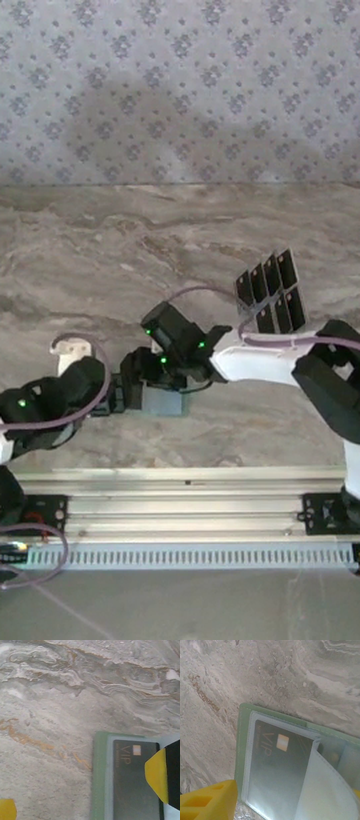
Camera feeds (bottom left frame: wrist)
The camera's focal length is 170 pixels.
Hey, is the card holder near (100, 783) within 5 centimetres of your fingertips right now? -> No
